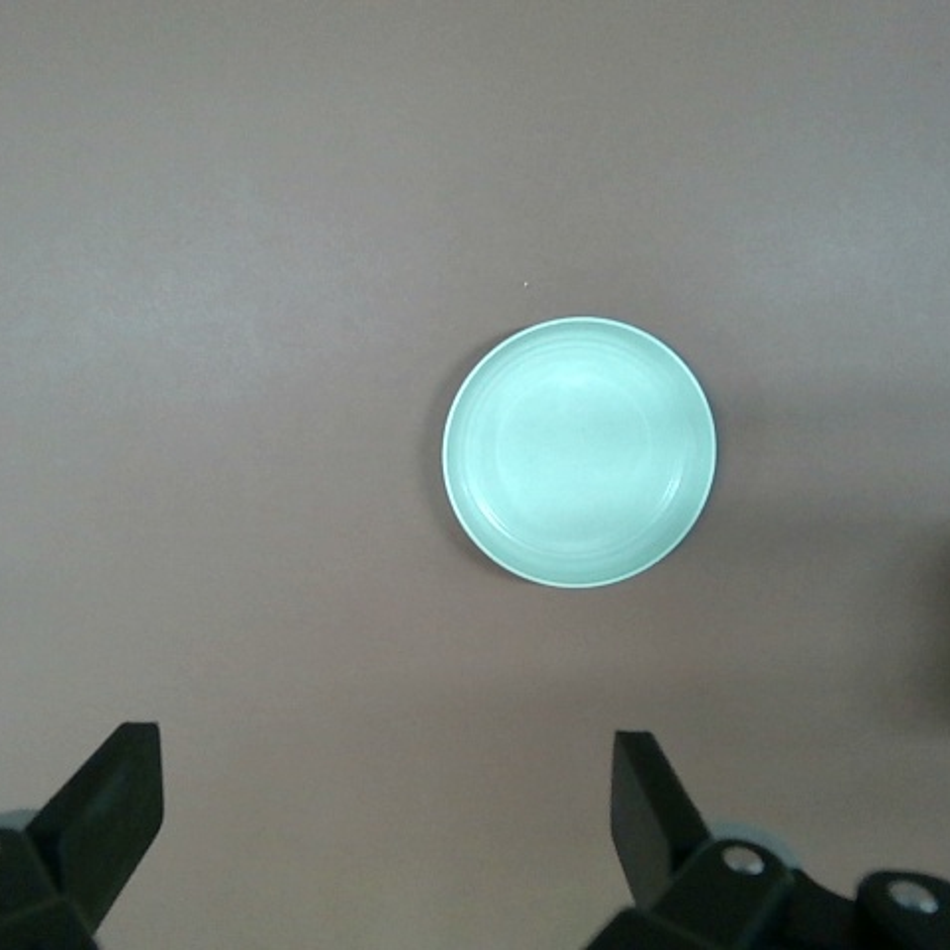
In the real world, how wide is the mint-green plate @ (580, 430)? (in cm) Approx. 18.3 centimeters
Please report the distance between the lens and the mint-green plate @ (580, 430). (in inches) Approx. 21.0 inches
